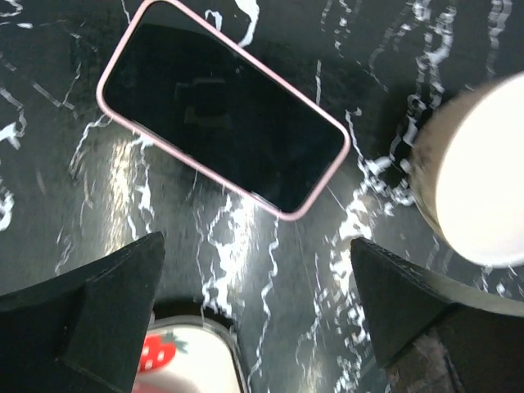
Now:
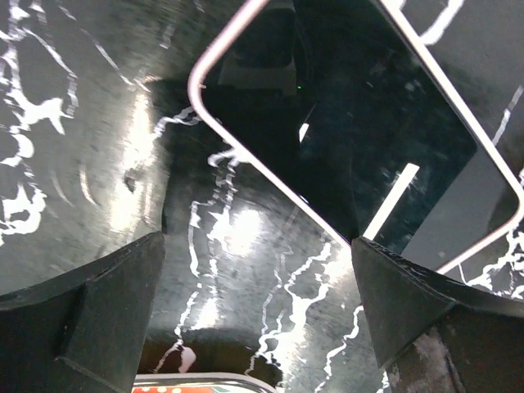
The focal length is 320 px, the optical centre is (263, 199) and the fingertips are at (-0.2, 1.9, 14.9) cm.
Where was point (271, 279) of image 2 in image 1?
[195, 234]
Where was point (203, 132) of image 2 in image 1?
[116, 130]
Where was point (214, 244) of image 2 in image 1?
[145, 213]
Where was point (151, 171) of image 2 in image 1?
[85, 164]
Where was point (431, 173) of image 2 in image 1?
[275, 124]
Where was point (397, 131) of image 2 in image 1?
[240, 98]
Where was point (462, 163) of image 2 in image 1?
[294, 115]
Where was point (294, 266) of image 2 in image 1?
[209, 220]
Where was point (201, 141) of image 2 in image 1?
[116, 137]
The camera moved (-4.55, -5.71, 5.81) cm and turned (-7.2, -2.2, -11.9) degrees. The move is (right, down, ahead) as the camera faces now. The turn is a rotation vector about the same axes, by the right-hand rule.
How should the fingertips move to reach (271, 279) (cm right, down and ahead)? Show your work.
Match in image 1: (195, 234)
Lens distortion: small
With the camera's turn undone = (195, 234) rotated by (7.2, 2.2, 11.9) degrees = (206, 180)
Shift in y = 180 − 279 = -99 px
Pixels from centre = 180 − 199 = -19 px
Depth = (focal length × move down − pixels from centre × move ahead) / shift = (320 × (-5.71) − (-19) × 5.81) / (-99) = (-1827.2 − (-110.39)) / (-99) = -1716.81 / (-99) = 17.3 cm
Right of the camera = (x − centre x) × depth / focal length = (271 − 263) × 17.3 / 320 = 0.4 cm
Down from the camera = (y − centre y) × depth / focal length = (279 − 199) × 17.3 / 320 = 4.3 cm
From the fingertips = (right, down, depth) − fingertips = (0.4, 4.3, 17.3) − (-0.2, 1.9, 14.9) = (0.6, 2.4, 2.4) cm
Between the fingers? no
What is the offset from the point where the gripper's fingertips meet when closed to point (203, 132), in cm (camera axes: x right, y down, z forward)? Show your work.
Match in image 1: (116, 130)
Lens distortion: small
With the camera's turn undone = (116, 130) rotated by (7.2, 2.2, 11.9) degrees = (147, 59)
Shift in y = 59 − 132 = -73 px
Pixels from centre = 59 − 199 = -140 px
Depth = (focal length × move down − pixels from centre × move ahead) / shift = (320 × (-5.71) − (-140) × 5.81) / (-73) = (-1827.2 − (-813.4)) / (-73) = -1013.8 / (-73) = 13.9 cm
Right of the camera = (x − centre x) × depth / focal length = (203 − 263) × 13.9 / 320 = -2.6 cm
Down from the camera = (y − centre y) × depth / focal length = (132 − 199) × 13.9 / 320 = -2.9 cm
From the fingertips = (right, down, depth) − fingertips = (-2.6, -2.9, 13.9) − (-0.2, 1.9, 14.9) = (-2.4, -4.8, -1.0) cm
Between the fingers? no
